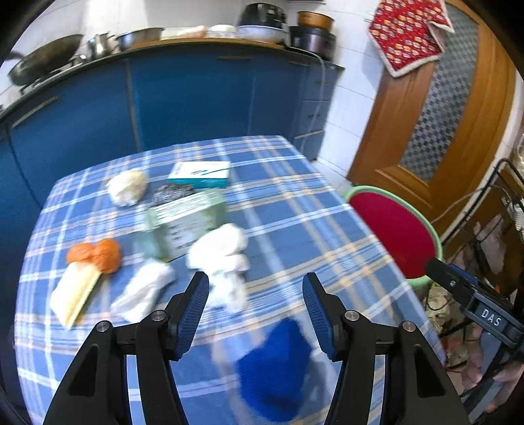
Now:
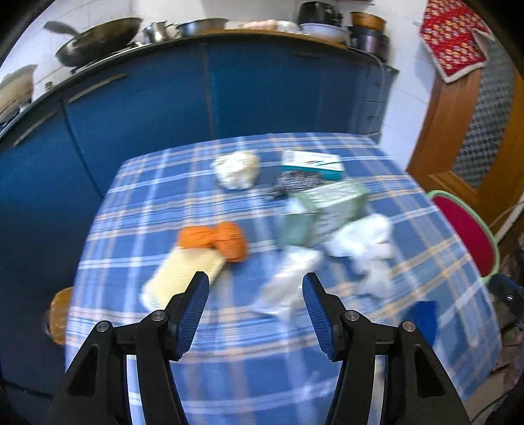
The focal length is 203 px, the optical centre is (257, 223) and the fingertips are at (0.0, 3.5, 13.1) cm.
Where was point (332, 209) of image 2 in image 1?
[178, 223]
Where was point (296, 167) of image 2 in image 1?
[180, 179]
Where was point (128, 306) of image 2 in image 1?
[48, 311]
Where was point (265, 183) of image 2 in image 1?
[152, 198]
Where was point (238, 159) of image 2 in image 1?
[122, 179]
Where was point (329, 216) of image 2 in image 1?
[180, 229]
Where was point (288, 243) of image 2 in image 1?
[149, 255]
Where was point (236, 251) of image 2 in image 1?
[104, 264]
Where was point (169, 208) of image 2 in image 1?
[78, 226]
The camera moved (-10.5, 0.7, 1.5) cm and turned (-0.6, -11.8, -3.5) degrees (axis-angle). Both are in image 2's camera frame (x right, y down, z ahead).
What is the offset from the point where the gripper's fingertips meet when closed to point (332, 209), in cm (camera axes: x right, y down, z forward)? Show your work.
In image 1: (178, 223)
Lens distortion: too large to triangulate
Estimated depth ≈ 17.8 cm
Right of the camera ≈ 6.9 cm
Down from the camera ≈ -1.3 cm
Offset = (right, down, depth) - fingertips = (6.9, -1.3, 17.8) - (0.0, 3.5, 13.1) = (6.9, -4.8, 4.7) cm
Would the fingertips close on that exact spot? no
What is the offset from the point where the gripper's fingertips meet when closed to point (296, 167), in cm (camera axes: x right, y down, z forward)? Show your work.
In image 1: (180, 179)
Lens distortion: too large to triangulate
Estimated depth ≈ 27.7 cm
Right of the camera ≈ 5.6 cm
Down from the camera ≈ -8.0 cm
Offset = (right, down, depth) - fingertips = (5.6, -8.0, 27.7) - (0.0, 3.5, 13.1) = (5.6, -11.5, 14.6) cm
Would the fingertips close on that exact spot? no
